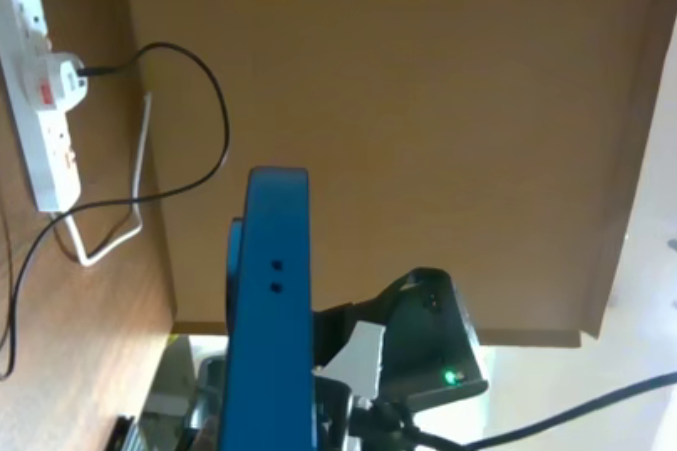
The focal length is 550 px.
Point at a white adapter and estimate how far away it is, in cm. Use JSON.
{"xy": [46, 84], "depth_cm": 47.5}
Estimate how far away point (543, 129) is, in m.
0.825
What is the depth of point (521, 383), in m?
2.694
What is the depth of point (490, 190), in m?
0.878
